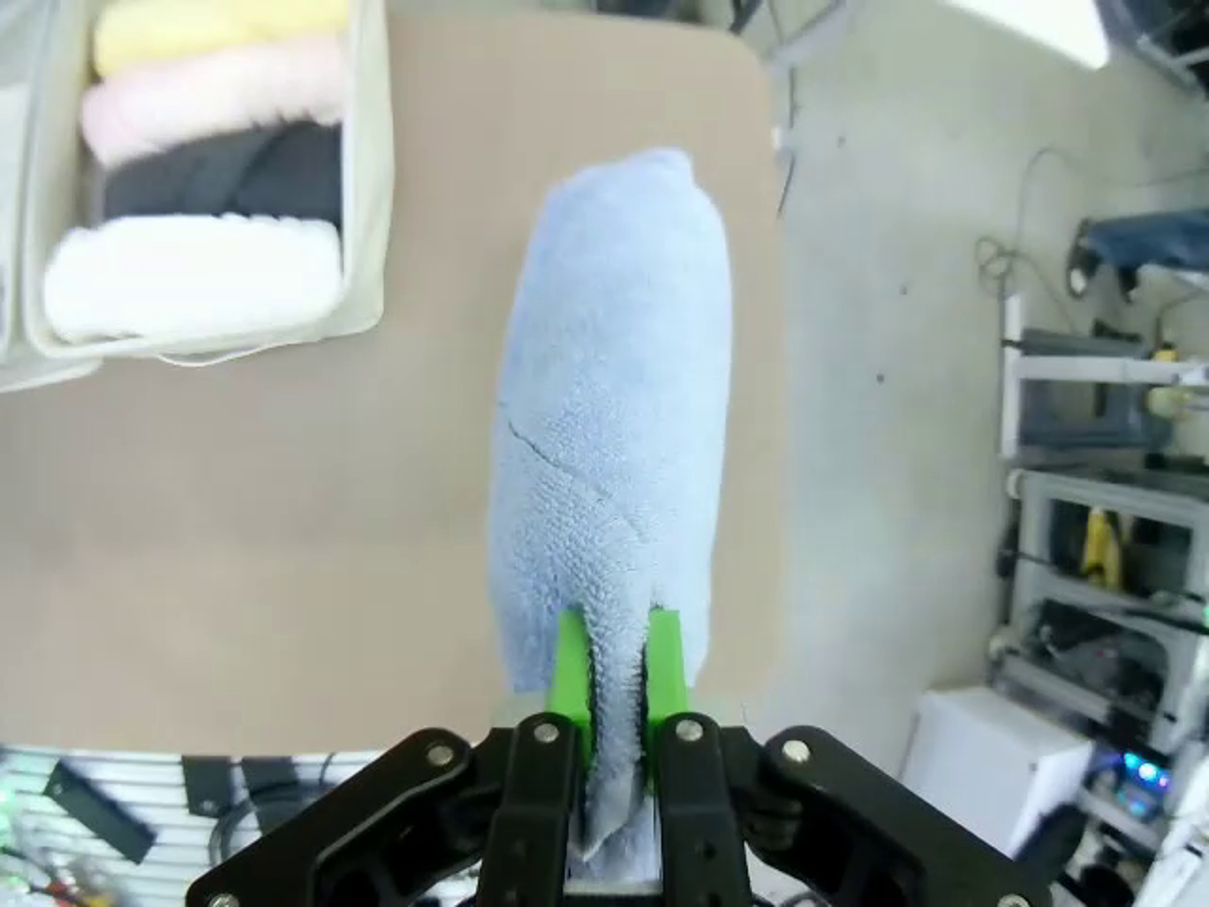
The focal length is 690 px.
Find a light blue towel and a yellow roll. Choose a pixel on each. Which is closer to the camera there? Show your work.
Light blue towel: at (614, 382), depth ≈ 15.8 cm
Yellow roll: at (136, 29), depth ≈ 31.4 cm
Depths: 15.8 < 31.4
Closer: light blue towel
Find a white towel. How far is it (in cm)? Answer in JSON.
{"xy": [178, 274], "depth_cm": 34.0}
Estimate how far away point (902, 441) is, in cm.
168.4
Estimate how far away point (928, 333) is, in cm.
166.9
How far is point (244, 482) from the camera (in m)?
0.461
